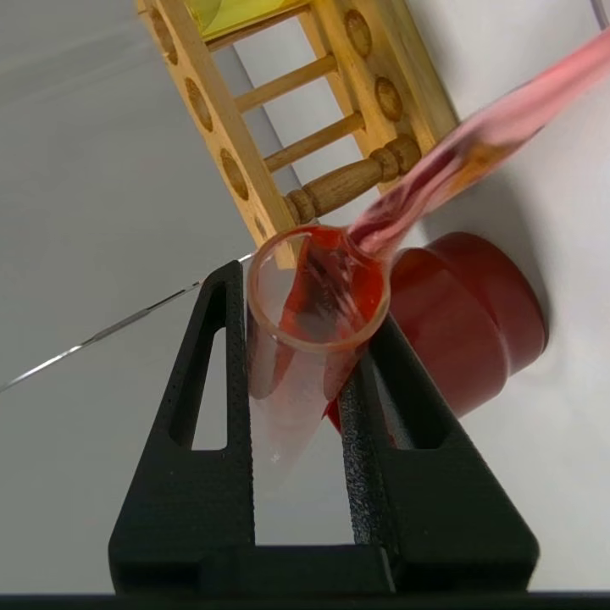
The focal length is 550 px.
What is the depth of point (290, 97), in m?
0.366
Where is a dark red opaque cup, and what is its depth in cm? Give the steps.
Position in the image: (467, 314)
Endpoints: (427, 246), (508, 376)
Apparent size = √((508 - 427)² + (376 - 246)²) = 153 px
Real size ≈ 6.5 cm
Depth = focal length × real size / apparent size = 550 × 6.5 / 153 = 23.4 cm
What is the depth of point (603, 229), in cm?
17.8
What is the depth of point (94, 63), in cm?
39.8
